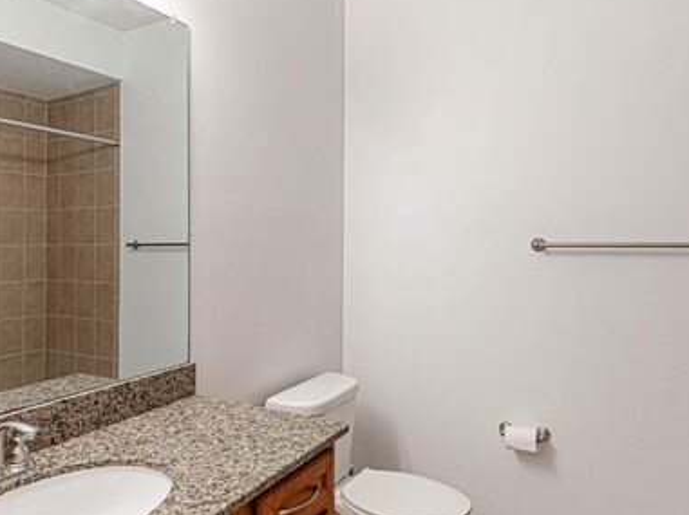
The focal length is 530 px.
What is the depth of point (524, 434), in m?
1.903
